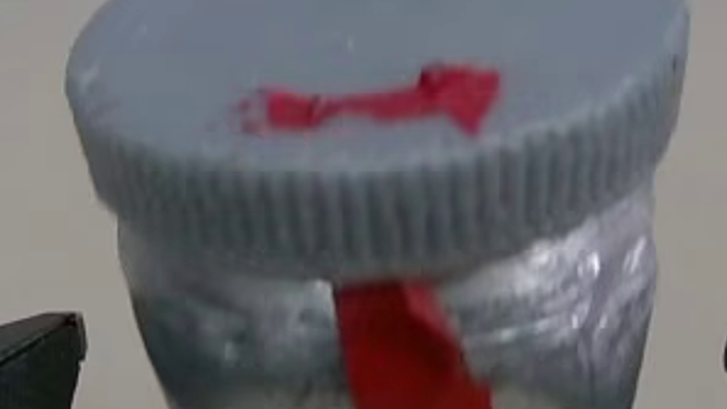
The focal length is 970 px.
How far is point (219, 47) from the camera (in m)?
0.08
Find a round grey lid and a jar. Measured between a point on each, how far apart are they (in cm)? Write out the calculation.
Round grey lid: pixel (339, 1), depth ≈ 8.0 cm
Jar: pixel (378, 123), depth ≈ 6.4 cm
Difference across the image ≈ 1.3 cm
Depth difference = 8.0 - 6.4 = 1.6 cm
Straight-line distance = sqrt(difference across the image^2 + depth difference^2) = sqrt(1.3^2 + 1.6^2) = 2.1 cm
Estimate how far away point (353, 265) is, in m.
0.06
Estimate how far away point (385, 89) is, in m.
0.07
